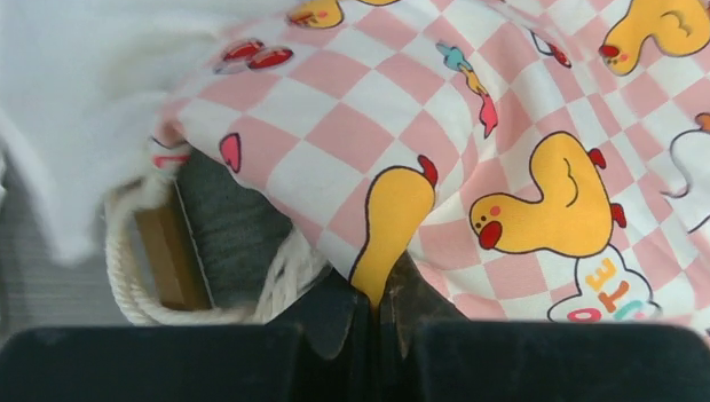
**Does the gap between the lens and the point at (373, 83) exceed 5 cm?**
Yes

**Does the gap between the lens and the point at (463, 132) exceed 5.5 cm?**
Yes

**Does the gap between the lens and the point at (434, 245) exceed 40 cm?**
No

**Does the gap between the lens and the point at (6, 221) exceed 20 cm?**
Yes

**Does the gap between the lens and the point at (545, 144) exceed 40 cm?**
No

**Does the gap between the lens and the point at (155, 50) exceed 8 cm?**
Yes

